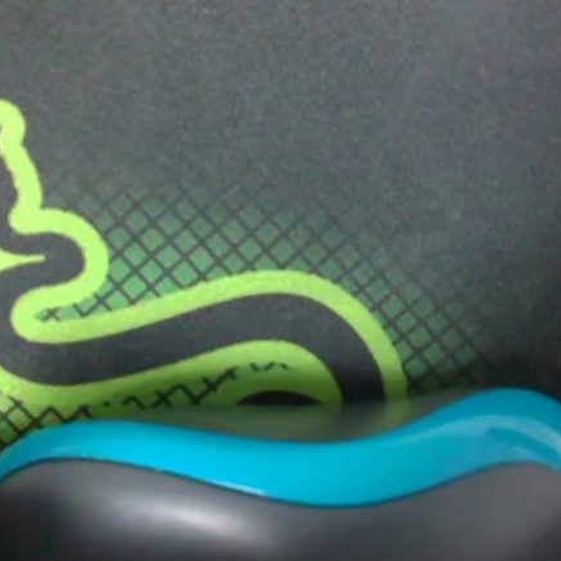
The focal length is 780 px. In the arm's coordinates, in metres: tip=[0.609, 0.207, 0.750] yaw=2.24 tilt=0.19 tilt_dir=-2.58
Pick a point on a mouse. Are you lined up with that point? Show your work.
Mouse: at (296, 518)
Going straight down, the gripper lands at: (286, 506)
Error right in the image ≈ -0.001 m
Error up in the image ≈ 0.011 m
Image right, in the arm's axes = (cos(yaw), sin(yaw)) = (cos(2.24), sin(2.24)) = (-0.620, 0.784)
Image up, in the arm's axes = (-sin(yaw), cos(yaw)) = (-0.784, -0.620)
Move = error right · image right + error up · image up = -0.001 · (-0.620, 0.784) + 0.011 · (-0.784, -0.620) = (-0.008, -0.008) m
Target = tip + move = (0.609, 0.207) + (-0.008, -0.008) = (0.601, 0.199) m
Length of the move = √((-0.008)² + (-0.008)²) = 0.011 m
Lined up (within 0.02 m)? 0.011 < 0.02, so yes
